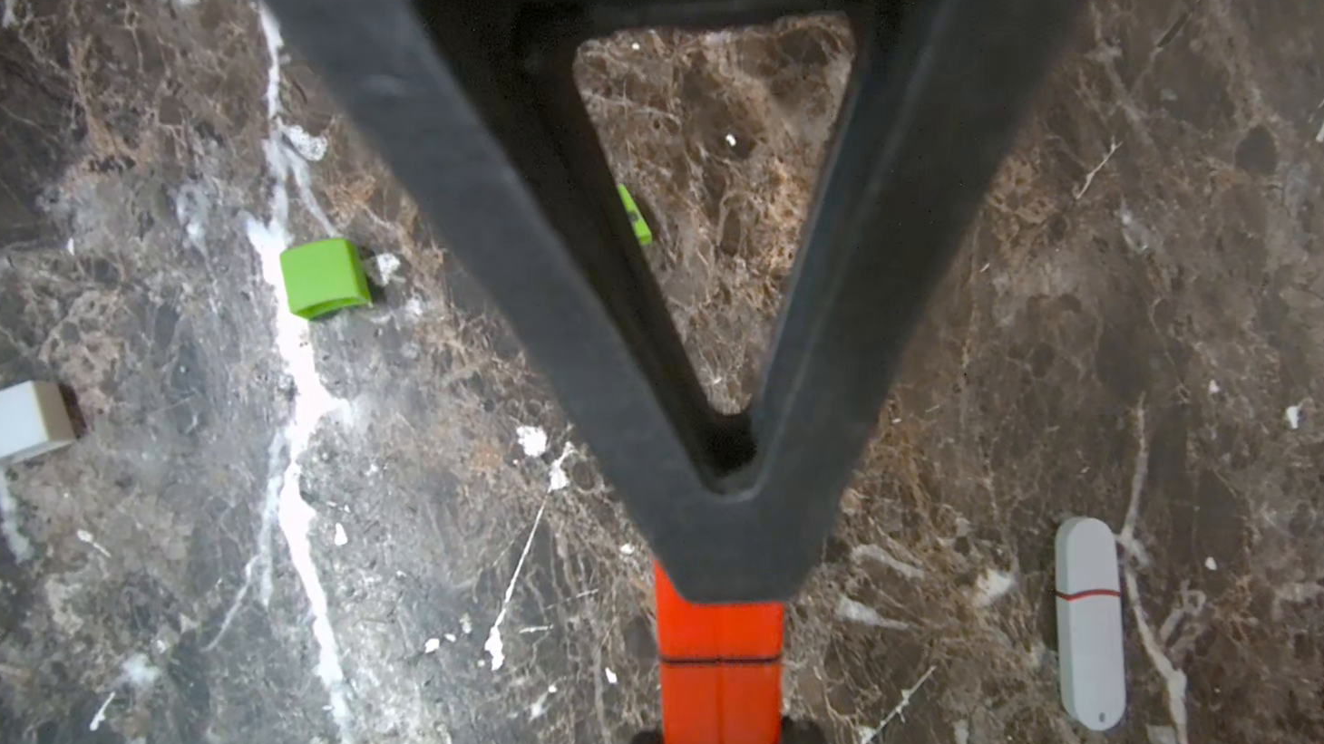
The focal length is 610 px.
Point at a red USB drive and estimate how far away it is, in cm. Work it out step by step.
Location: (718, 690)
Endpoints: (662, 714), (781, 709)
Size in pixels = √((781 − 662)² + (714 − 709)²) = 119 px
Actual size ≈ 1.7 cm
Depth = focal length × actual size ÷ size in pixels = 610 × 1.7 ÷ 119 = 8.7 cm
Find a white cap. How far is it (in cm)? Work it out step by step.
Location: (14, 424)
Endpoints: (8, 386), (32, 457)
Size in pixels = √((32 − 8)² + (457 − 386)²) = 75 px
Actual size ≈ 1.8 cm
Depth = focal length × actual size ÷ size in pixels = 610 × 1.8 ÷ 75 = 14.6 cm
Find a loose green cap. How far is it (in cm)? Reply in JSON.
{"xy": [326, 275], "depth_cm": 16.7}
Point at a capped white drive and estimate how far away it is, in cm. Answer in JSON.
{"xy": [1087, 624], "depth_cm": 18.8}
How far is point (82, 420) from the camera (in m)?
0.17
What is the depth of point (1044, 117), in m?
0.20
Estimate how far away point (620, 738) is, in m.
0.18
